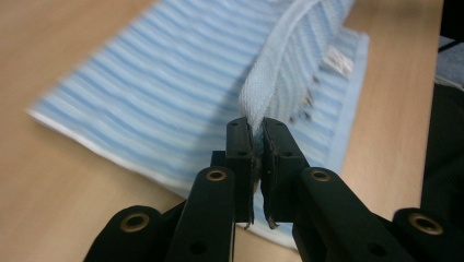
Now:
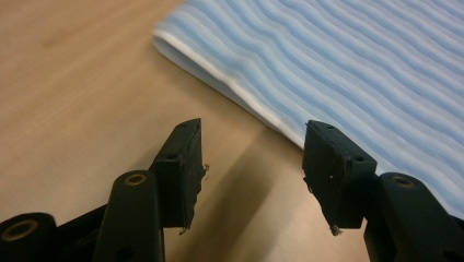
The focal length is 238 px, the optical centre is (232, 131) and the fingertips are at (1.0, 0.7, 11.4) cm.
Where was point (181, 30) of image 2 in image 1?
[48, 109]
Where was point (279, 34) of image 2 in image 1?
[129, 94]
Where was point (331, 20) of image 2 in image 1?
[175, 76]
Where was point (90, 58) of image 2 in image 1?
out of view
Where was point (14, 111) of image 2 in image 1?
out of view
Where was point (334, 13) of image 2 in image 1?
[178, 70]
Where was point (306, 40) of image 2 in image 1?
[152, 95]
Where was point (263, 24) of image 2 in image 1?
[116, 90]
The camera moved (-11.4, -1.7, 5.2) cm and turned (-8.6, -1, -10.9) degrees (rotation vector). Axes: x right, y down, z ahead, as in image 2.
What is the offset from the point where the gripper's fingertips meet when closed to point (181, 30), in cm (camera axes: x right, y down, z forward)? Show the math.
In image 1: (48, 109)
Lens distortion: small
Corrected for the turn = (48, 109) rotated by (8.6, 1, 10.9) degrees = (59, 38)
Disparity in x = 59 - 181 = -122 px
Pixels from centre = 59 - 232 = -173 px
Depth = (focal length × move right - pixels from centre × move ahead) / disparity = (238 × (-11.4) - (-173) × 5.2) / (-122) = (-2713.2 - (-899.6)) / (-122) = -1813.6 / (-122) = 14.9 cm
Right of the camera = (x - centre x) × depth / focal length = (181 - 232) × 14.9 / 238 = -3.2 cm
Down from the camera = (y - centre y) × depth / focal length = (30 - 131) × 14.9 / 238 = -6.3 cm
From the fingertips = (right, down, depth) - fingertips = (-3.2, -6.3, 14.9) - (1.0, 0.7, 11.4) = (-4.2, -7.0, 3.5) cm
Would closing now pinch that exact spot? no
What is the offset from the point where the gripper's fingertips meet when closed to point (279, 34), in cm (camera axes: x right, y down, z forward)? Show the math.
In image 1: (129, 94)
Lens distortion: small
Corrected for the turn = (129, 94) rotated by (8.6, 1, 10.9) degrees = (142, 37)
Disparity in x = 142 - 279 = -137 px
Pixels from centre = 142 - 232 = -90 px
Depth = (focal length × move right - pixels from centre × move ahead) / disparity = (238 × (-11.4) - (-90) × 5.2) / (-137) = (-2713.2 - (-468)) / (-137) = -2245.2 / (-137) = 16.4 cm
Right of the camera = (x - centre x) × depth / focal length = (279 - 232) × 16.4 / 238 = 3.2 cm
Down from the camera = (y - centre y) × depth / focal length = (34 - 131) × 16.4 / 238 = -6.7 cm
From the fingertips = (right, down, depth) - fingertips = (3.2, -6.7, 16.4) - (1.0, 0.7, 11.4) = (2.2, -7.4, 5.0) cm
Would closing now pinch that exact spot? no
